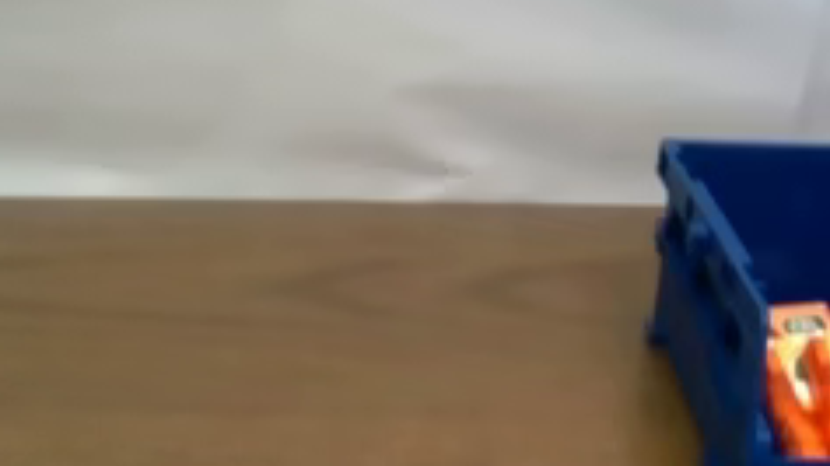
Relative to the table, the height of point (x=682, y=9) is 11 cm.
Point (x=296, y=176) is 2 cm above the table.
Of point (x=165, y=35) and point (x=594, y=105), point (x=594, y=105) is lower.
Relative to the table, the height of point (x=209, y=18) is 10 cm.
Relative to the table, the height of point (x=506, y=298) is 0 cm.
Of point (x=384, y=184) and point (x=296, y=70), point (x=384, y=184) is lower.
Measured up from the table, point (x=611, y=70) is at 8 cm.
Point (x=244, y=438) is 0 cm above the table.
